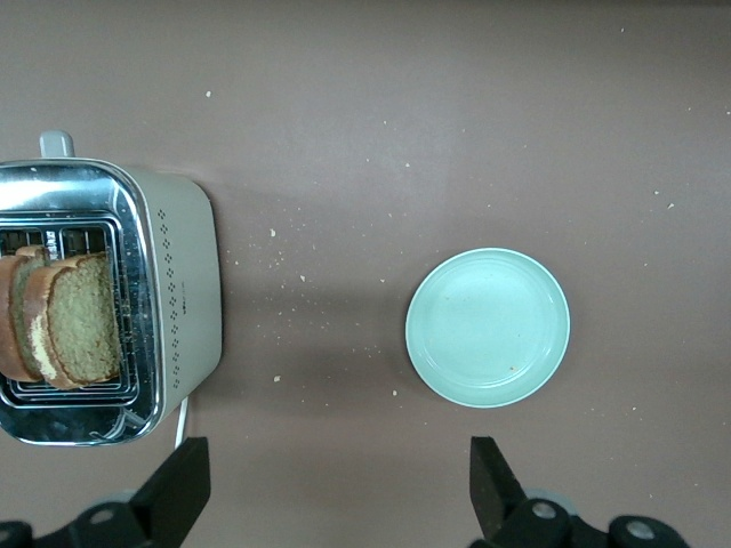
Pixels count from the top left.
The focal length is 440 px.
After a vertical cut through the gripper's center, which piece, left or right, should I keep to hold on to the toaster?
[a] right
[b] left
b
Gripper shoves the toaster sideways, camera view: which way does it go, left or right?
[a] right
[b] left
b
